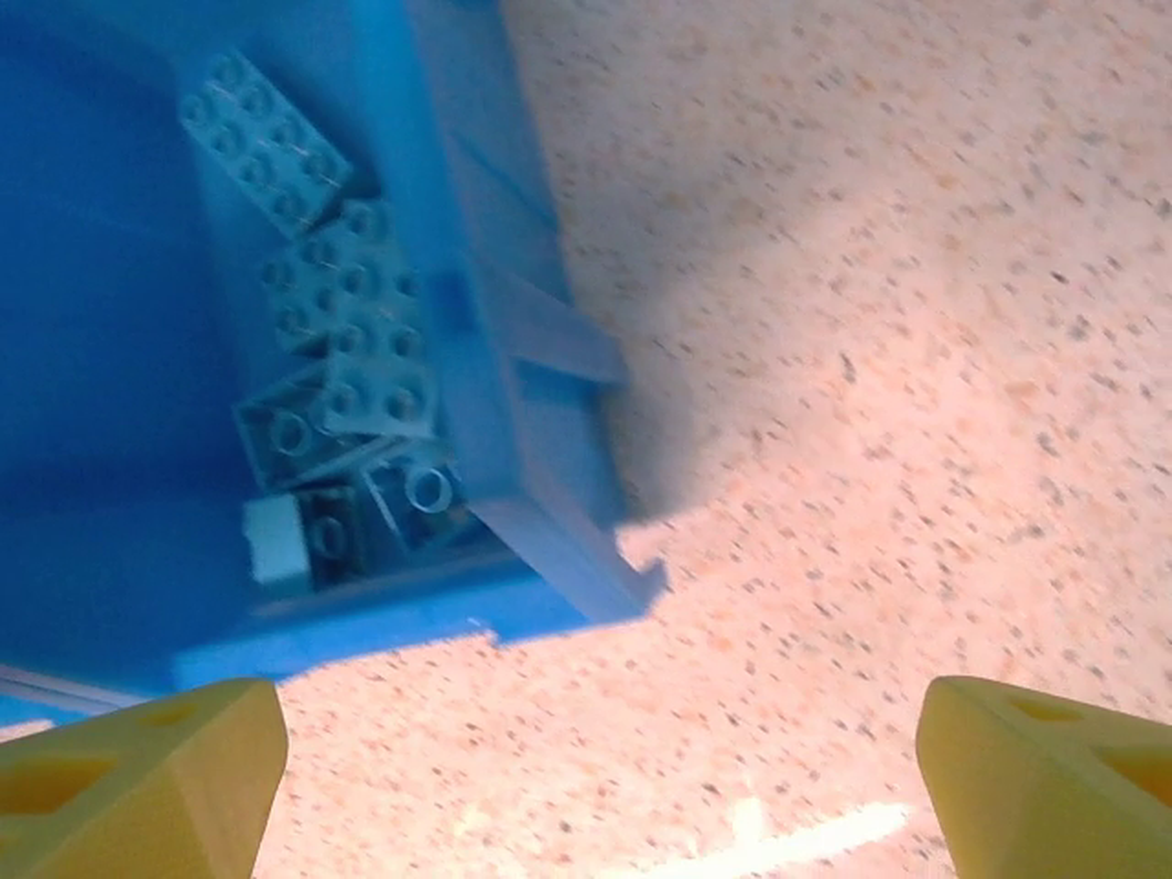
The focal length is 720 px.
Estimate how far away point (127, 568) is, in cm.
20.5
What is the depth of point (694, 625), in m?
0.22
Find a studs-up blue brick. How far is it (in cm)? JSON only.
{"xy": [242, 119], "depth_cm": 24.0}
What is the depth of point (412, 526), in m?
0.22
